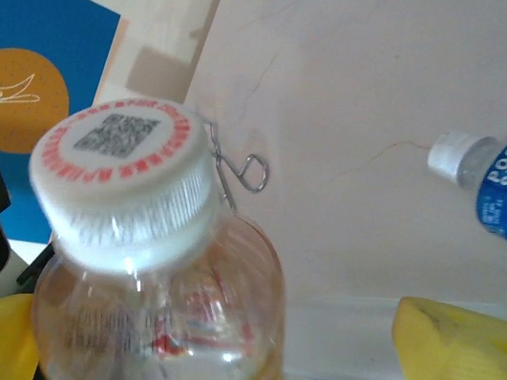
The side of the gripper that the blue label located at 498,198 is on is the right.
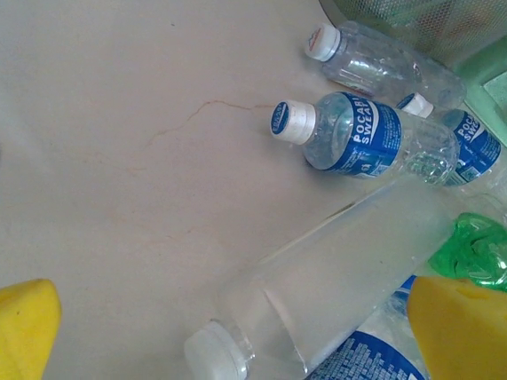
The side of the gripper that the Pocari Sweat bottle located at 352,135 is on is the right.
